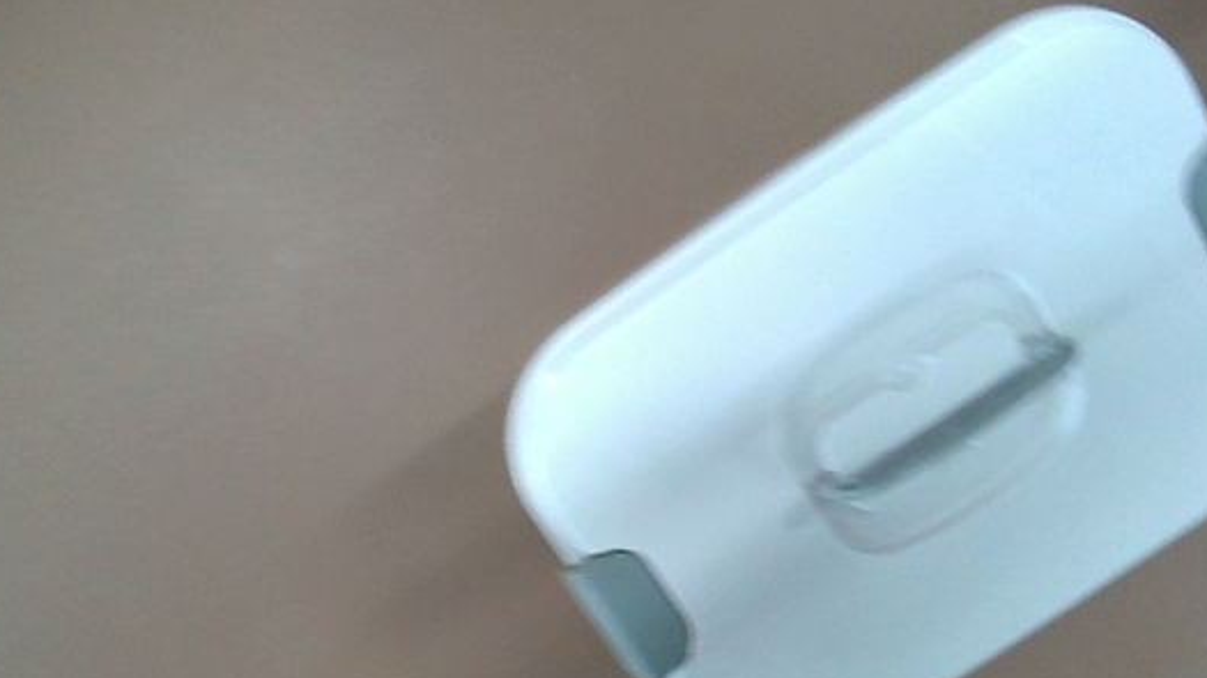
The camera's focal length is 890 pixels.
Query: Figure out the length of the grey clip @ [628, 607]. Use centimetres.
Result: approximately 6.2cm
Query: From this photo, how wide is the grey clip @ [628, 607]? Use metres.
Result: approximately 0.032m
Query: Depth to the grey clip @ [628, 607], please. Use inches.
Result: approximately 15.2in
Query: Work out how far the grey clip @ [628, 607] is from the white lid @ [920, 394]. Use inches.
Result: approximately 6.1in
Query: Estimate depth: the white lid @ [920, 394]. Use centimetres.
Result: approximately 38.3cm
